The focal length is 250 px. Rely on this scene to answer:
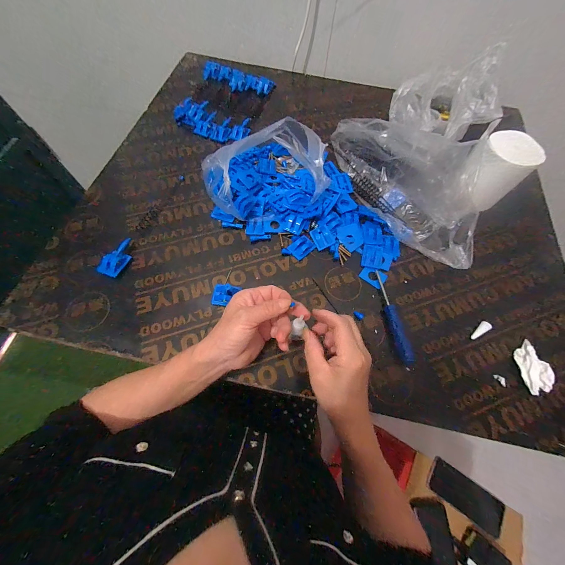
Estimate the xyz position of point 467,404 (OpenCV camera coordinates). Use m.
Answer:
(0.264, 0.175, 0.355)

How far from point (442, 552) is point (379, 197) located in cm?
75.5

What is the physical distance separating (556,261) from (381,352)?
1.319 ft

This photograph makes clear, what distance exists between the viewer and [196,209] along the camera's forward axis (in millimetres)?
480

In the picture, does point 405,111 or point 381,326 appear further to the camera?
point 405,111

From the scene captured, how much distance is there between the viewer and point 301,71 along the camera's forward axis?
27.39 inches

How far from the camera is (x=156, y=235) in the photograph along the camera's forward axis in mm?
452

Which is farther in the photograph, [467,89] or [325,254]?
[467,89]

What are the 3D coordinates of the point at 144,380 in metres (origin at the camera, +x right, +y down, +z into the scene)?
(-0.174, 0.123, 0.312)

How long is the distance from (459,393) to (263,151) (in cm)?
56.3

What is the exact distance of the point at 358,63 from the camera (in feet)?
2.25

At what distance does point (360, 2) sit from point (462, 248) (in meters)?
0.65

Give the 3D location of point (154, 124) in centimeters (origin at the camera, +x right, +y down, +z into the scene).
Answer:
(-29.7, -36.5, 57.4)

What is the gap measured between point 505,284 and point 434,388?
0.24 m

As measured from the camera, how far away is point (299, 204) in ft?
1.55

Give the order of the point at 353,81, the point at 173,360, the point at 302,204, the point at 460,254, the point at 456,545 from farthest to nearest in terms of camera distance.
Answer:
1. the point at 353,81
2. the point at 456,545
3. the point at 302,204
4. the point at 460,254
5. the point at 173,360

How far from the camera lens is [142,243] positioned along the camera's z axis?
0.44 meters

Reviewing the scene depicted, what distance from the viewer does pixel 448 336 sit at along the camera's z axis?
0.40 m

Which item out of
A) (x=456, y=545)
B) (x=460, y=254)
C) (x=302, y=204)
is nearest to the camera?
(x=460, y=254)

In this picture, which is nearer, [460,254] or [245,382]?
[245,382]

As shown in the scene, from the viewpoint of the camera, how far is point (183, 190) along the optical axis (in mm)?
500

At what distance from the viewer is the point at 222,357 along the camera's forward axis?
29.2 cm

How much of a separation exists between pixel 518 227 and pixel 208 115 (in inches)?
27.67
